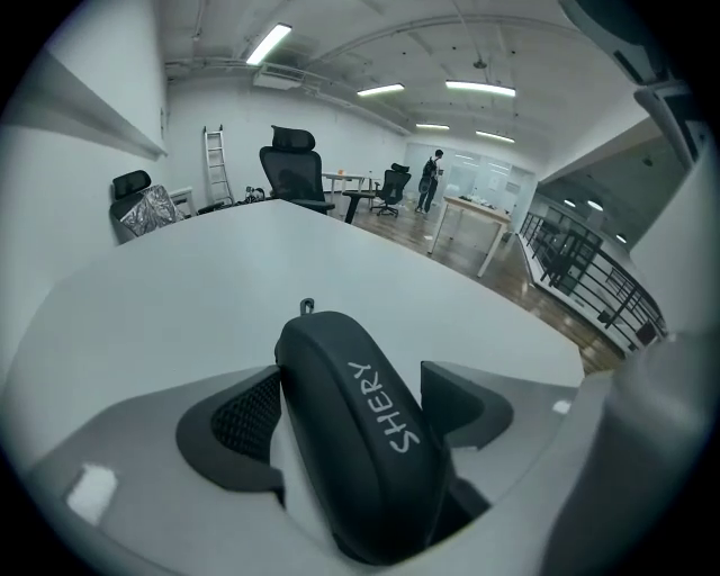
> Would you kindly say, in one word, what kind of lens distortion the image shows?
Fisheye
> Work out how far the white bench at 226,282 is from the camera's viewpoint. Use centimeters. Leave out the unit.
22
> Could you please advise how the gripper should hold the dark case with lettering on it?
Grip it gently but firmly on both long sides so that it doesn't slip or get crushed.
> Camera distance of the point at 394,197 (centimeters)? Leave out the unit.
321
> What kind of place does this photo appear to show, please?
An indoor office or workshop space
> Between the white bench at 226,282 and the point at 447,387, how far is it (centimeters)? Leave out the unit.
29
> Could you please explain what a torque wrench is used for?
It is used to tighten a bolt or nut to a specific torque.
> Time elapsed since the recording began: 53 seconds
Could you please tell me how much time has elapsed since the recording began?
53 seconds
